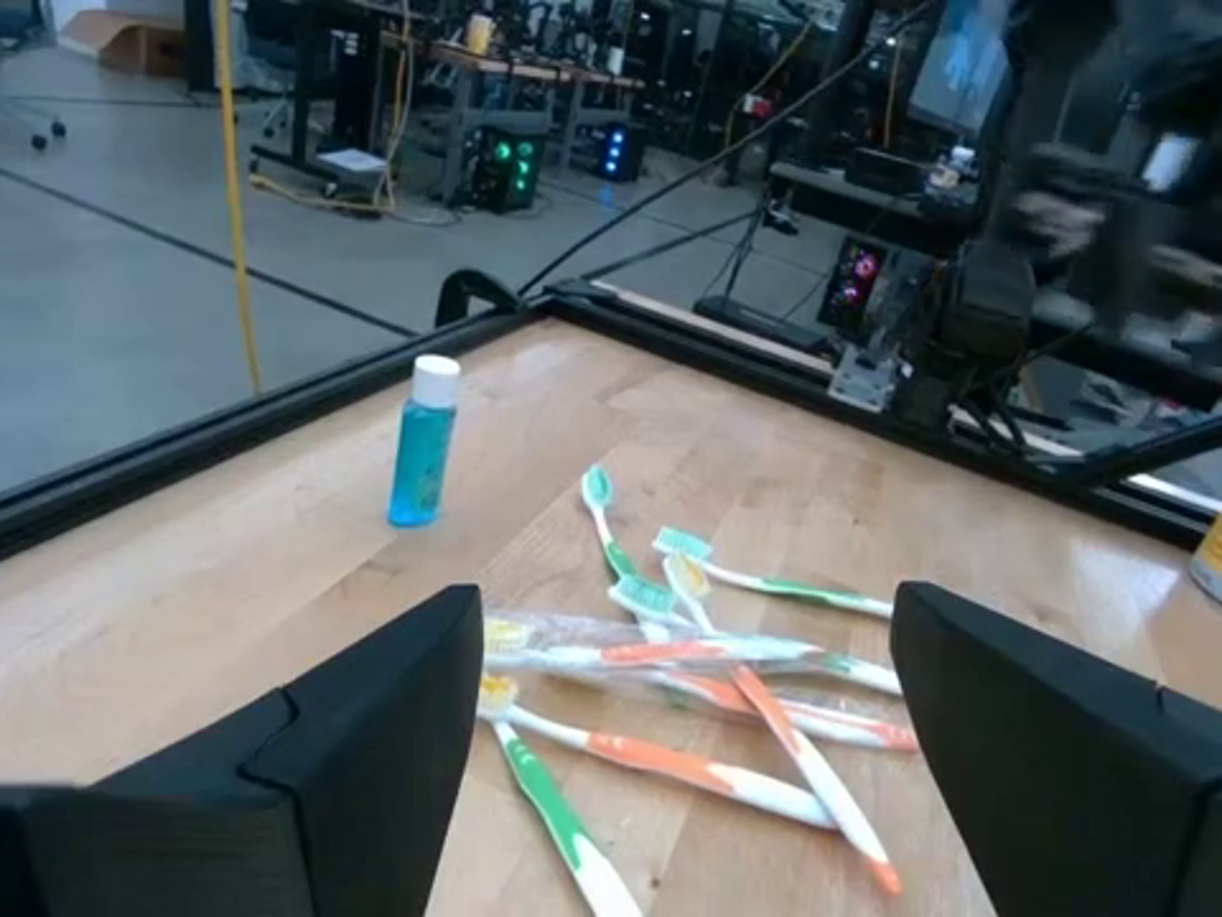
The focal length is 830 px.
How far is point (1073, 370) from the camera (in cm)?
116.6
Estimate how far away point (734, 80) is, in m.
5.141
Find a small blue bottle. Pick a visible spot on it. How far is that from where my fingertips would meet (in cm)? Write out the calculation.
Where the fingertips would meet: pixel (683, 612), depth ≈ 11.0 cm
Small blue bottle: pixel (434, 396), depth ≈ 41.5 cm
Forward = object depth - fingertip depth = 41.5 - 11.0 = 30.5 cm
Right of the fingertips ≈ -9.7 cm
Down from the fingertips ≈ -5.5 cm
Straight-line distance = √(forward² + right² + down²) = √(30.5² + (-9.7)² + (-5.5)²) = 32.5 cm
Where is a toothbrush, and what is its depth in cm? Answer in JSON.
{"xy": [734, 780], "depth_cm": 32.8}
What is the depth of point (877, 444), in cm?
73.0
